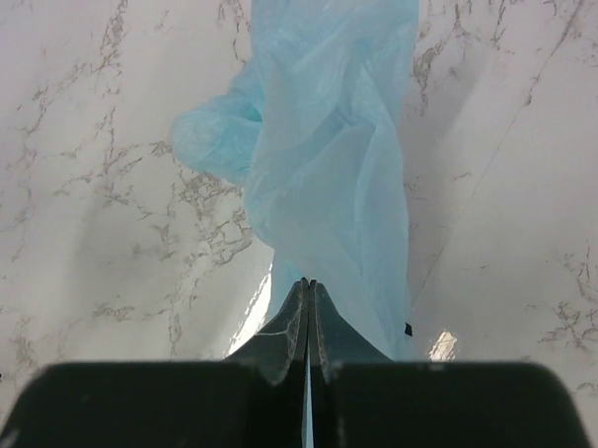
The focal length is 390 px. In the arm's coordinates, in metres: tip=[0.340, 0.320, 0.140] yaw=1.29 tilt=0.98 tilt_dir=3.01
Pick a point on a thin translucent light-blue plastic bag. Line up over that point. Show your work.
Thin translucent light-blue plastic bag: pixel (301, 132)
Where the gripper would land: (343, 285)
Offset right in the image ~ -0.026 m
Offset up in the image ~ 0.100 m
Image right, in the arm's axes = (cos(yaw), sin(yaw)) = (cos(1.29), sin(1.29)) = (0.277, 0.961)
Image up, in the arm's axes = (-sin(yaw), cos(yaw)) = (-0.961, 0.277)
Move = offset right * image right + offset up * image up = -0.026 * (0.277, 0.961) + 0.100 * (-0.961, 0.277) = (-0.103, 0.003) m
Goal = tip + move = (0.340, 0.320) + (-0.103, 0.003) = (0.237, 0.323) m
Distance to move = sqrt((-0.103)**2 + 0.003**2) = 0.103 m
Lined up before moving (within 0.02 m)? 0.103 >= 0.02, so no
